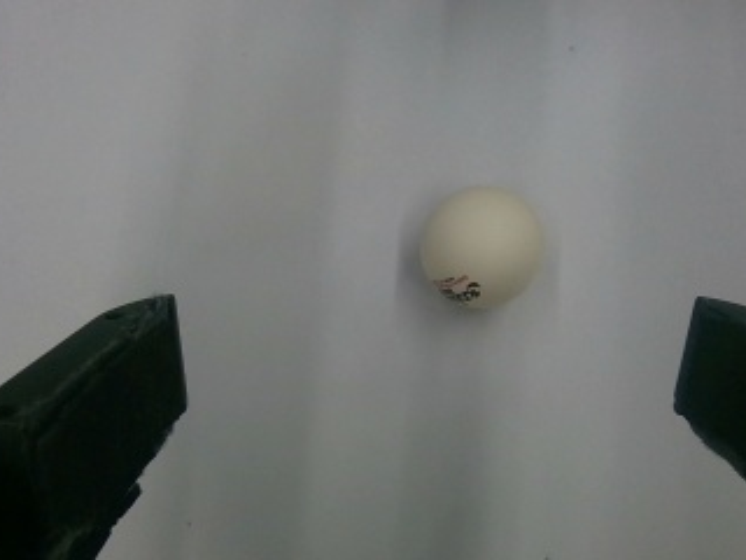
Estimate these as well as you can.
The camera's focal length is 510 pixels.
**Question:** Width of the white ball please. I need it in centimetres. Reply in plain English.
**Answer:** The true width of the white ball is 3.8 centimeters.

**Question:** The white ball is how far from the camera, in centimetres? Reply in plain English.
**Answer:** The distance from the camera to the white ball is 15.2 centimeters.

